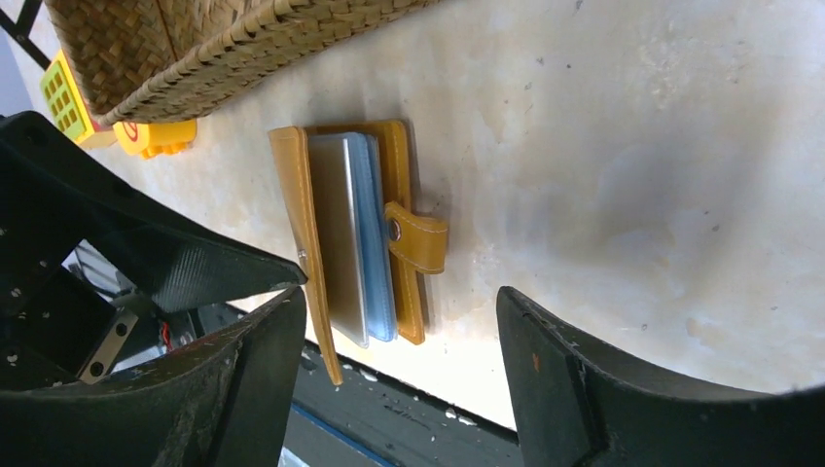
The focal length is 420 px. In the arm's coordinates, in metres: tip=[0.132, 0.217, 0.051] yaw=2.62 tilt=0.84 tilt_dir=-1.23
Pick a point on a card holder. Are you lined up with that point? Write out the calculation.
Card holder: pixel (416, 243)
Where the gripper would land, going straight down: (464, 259)
Error right in the image ~ -0.013 m
Error up in the image ~ 0.009 m
Image right, in the arm's axes = (cos(yaw), sin(yaw)) = (cos(2.62), sin(2.62)) = (-0.867, 0.498)
Image up, in the arm's axes = (-sin(yaw), cos(yaw)) = (-0.498, -0.867)
Move = error right * image right + error up * image up = -0.013 * (-0.867, 0.498) + 0.009 * (-0.498, -0.867) = (0.007, -0.014) m
Goal = tip + move = (0.132, 0.217) + (0.007, -0.014) = (0.139, 0.203) m
Distance to move = sqrt(0.007**2 + (-0.014)**2) = 0.016 m
Lined up (within 0.02 m)? 0.016 < 0.02, so yes
